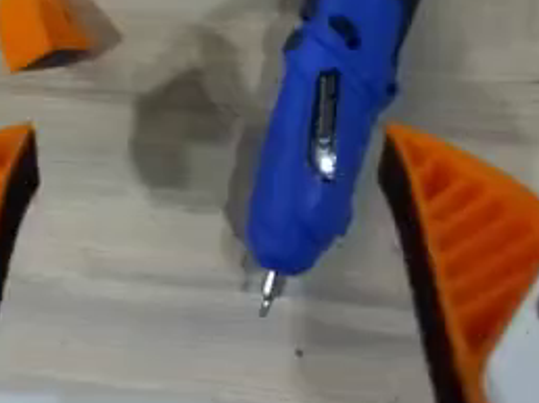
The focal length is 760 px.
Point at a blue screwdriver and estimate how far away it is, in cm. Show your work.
Pixel: (333, 65)
Edge pixels: (282, 61), (395, 90)
Span in pixels = sqrt((395 - 282)^2 + (90 - 61)^2) = 117 px
Physical span: about 5.4 cm
Depth = focal length * physical span / span in pixels = 760 * 5.4 / 117 = 35.1 cm
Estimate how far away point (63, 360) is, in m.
0.41
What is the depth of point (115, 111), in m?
0.39
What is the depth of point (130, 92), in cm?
39.1
